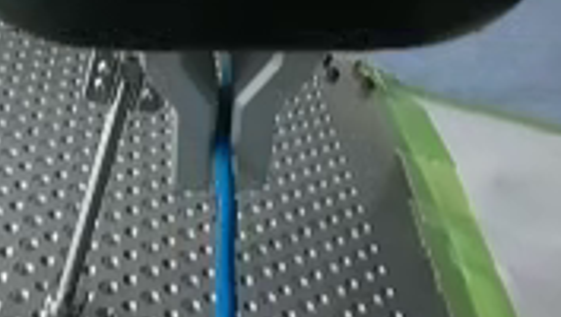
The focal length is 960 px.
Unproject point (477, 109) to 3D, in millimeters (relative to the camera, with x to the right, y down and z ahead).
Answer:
(162, -41, 837)

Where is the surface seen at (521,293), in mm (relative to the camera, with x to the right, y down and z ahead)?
(135, 76, 577)

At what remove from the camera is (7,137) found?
526 millimetres

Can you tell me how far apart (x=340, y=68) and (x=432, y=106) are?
0.262 ft

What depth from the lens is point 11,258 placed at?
0.436 meters

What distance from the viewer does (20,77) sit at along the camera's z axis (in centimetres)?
59.5

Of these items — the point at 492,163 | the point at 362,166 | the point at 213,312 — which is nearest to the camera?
the point at 213,312

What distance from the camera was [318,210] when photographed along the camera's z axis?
0.574 meters

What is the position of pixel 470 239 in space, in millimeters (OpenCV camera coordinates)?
(113, 49, 607)

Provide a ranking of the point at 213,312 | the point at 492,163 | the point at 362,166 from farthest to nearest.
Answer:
the point at 492,163 > the point at 362,166 > the point at 213,312

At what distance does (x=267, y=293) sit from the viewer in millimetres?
484

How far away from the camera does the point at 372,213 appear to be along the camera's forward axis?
59.4 cm

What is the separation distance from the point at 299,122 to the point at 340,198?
9.8 centimetres

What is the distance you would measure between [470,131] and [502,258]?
0.192m

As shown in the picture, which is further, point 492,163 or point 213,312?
point 492,163

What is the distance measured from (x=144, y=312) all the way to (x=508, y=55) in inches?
24.93

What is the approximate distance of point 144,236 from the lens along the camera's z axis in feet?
1.607

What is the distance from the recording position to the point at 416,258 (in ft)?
1.858

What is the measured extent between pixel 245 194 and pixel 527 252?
186 mm

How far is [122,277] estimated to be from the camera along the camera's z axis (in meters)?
0.453

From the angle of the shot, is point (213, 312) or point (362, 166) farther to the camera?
point (362, 166)

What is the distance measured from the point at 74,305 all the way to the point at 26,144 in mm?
140

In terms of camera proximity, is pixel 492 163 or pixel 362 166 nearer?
pixel 362 166
